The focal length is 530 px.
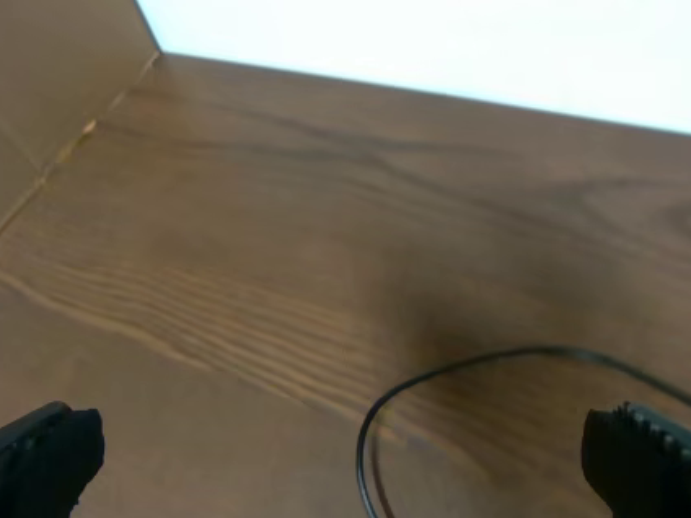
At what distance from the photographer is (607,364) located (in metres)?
0.378

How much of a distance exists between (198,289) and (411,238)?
19.2 cm

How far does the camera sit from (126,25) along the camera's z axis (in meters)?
0.607

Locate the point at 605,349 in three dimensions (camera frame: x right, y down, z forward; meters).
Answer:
(0.189, 0.066, 0.385)

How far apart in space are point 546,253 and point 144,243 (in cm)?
36.3

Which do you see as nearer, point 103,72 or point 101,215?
point 101,215

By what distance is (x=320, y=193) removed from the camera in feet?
1.658

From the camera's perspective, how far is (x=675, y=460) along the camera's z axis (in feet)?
0.245

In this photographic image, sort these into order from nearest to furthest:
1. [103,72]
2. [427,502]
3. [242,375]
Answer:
[427,502], [242,375], [103,72]

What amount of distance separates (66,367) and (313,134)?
12.49 inches

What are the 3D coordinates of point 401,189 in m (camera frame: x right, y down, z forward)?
(0.052, -0.065, 0.493)

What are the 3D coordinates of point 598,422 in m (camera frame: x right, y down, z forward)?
(0.045, 0.029, 0.094)

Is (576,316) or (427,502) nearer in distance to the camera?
(427,502)

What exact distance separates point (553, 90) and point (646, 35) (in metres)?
0.092

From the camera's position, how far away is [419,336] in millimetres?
411

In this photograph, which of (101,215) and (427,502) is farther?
(101,215)

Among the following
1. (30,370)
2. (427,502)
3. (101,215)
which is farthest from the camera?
(101,215)

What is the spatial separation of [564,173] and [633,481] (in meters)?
0.438

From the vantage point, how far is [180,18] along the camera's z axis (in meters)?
0.614

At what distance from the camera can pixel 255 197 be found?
0.513m

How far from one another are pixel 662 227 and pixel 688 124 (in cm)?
11.7

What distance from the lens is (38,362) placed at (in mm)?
447

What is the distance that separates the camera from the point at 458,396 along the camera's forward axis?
15.01 inches
